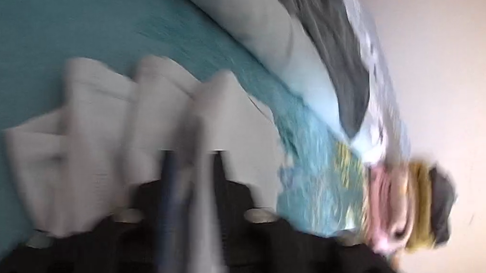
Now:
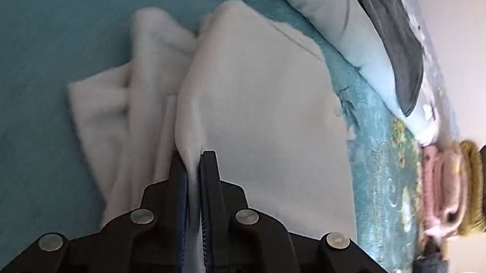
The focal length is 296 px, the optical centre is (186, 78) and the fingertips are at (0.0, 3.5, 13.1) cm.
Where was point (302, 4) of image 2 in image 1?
[245, 37]
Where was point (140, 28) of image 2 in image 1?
[72, 77]
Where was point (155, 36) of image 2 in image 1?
[86, 84]
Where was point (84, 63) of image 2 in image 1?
[20, 111]
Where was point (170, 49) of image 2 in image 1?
[103, 94]
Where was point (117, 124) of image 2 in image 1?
[52, 169]
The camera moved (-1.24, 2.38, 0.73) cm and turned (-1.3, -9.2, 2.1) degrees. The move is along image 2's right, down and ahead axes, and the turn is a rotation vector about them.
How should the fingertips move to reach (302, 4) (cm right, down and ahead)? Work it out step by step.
Match in image 1: (245, 37)
Lens distortion: too large to triangulate
Depth ≈ 26.9 cm
Right of the camera ≈ 11.5 cm
Down from the camera ≈ -7.3 cm
Offset = (right, down, depth) − fingertips = (11.5, -7.3, 26.9) − (0.0, 3.5, 13.1) = (11.5, -10.8, 13.8) cm
Between the fingers? no
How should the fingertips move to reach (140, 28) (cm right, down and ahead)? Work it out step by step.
Match in image 1: (72, 77)
Lens distortion: small
With the camera's turn undone = (72, 77) rotated by (1.3, 9.2, -2.1) degrees = (124, 74)
Shift in y = 74 − 28 = 46 px
Pixels from centre = 74 − 78 = -4 px
Depth = (focal length × move down − pixels from centre × move ahead) ÷ shift = (296 × 2.38 − (-4) × 0.73) ÷ 46 = (704.48 − (-2.92)) ÷ 46 = 707.4 ÷ 46 = 15.4 cm
Right of the camera = (x − centre x) × depth ÷ focal length = (140 − 186) × 15.4 ÷ 296 = -2.4 cm
Down from the camera = (y − centre y) × depth ÷ focal length = (28 − 78) × 15.4 ÷ 296 = -2.6 cm
Offset = (right, down, depth) − fingertips = (-2.4, -2.6, 15.4) − (0.0, 3.5, 13.1) = (-2.4, -6.1, 2.3) cm
Between the fingers? no
